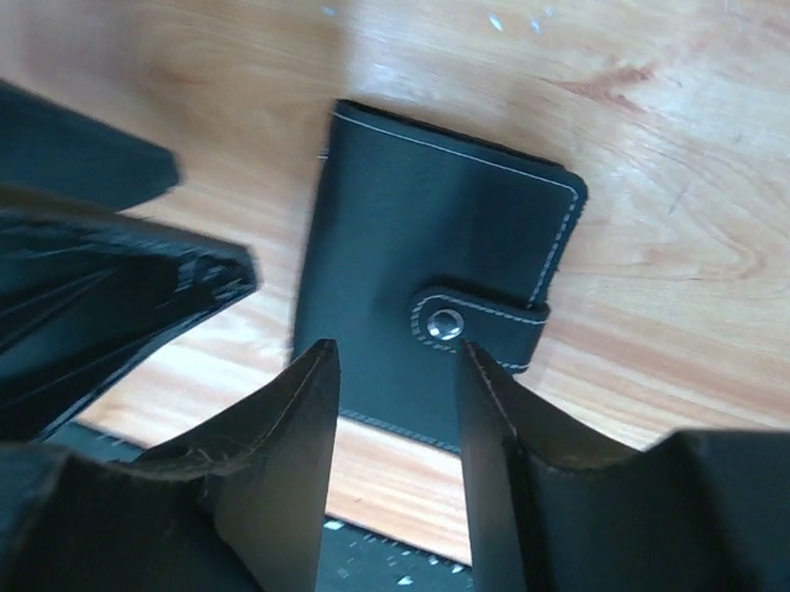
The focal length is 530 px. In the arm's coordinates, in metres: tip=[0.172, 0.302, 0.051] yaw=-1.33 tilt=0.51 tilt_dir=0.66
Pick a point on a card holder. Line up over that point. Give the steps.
Card holder: at (446, 212)
Where the gripper would land: (397, 314)
Offset right in the picture ≈ 0.015 m
Offset up in the picture ≈ 0.035 m
Picture right, in the arm's axes = (cos(yaw), sin(yaw)) = (cos(-1.33), sin(-1.33)) = (0.238, -0.971)
Picture up, in the arm's axes = (-sin(yaw), cos(yaw)) = (0.971, 0.238)
Move = offset right × picture right + offset up × picture up = 0.015 × (0.238, -0.971) + 0.035 × (0.971, 0.238) = (0.038, -0.006) m
New position = tip + move = (0.172, 0.302) + (0.038, -0.006) = (0.210, 0.296) m
Distance to move = √(0.038² + (-0.006)²) = 0.038 m
Lined up before the move (within 0.02 m)? 0.038 ≥ 0.02, so no
